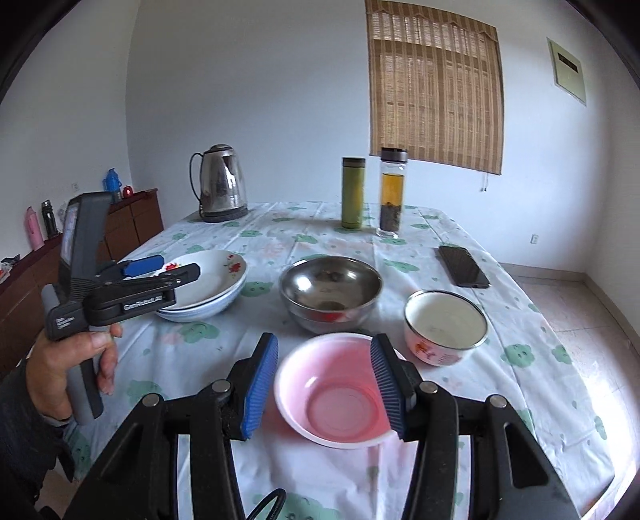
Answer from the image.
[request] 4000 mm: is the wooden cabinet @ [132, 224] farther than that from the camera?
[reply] no
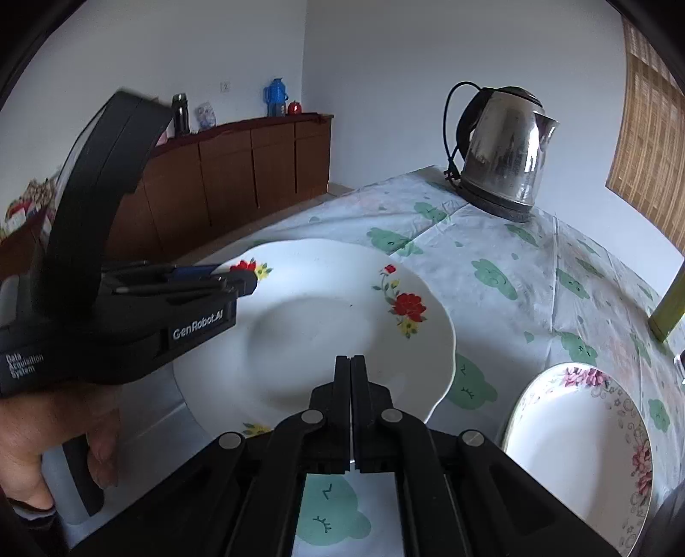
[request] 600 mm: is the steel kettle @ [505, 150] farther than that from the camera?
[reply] no
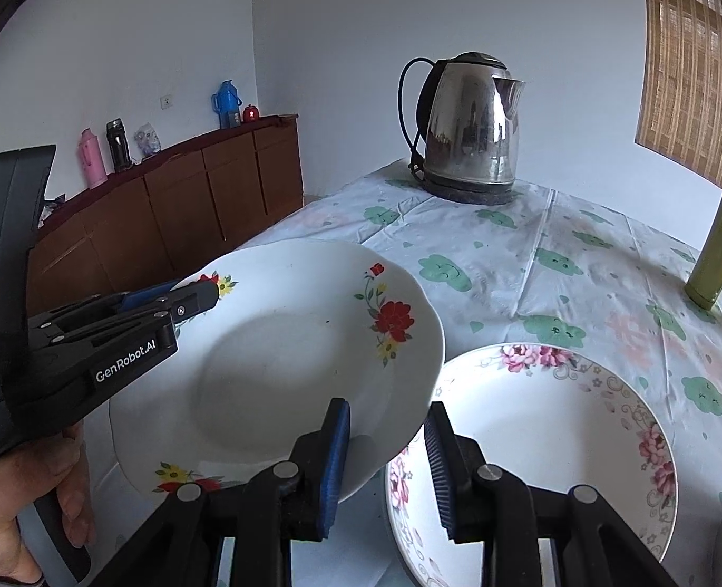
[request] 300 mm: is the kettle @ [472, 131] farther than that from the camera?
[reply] yes
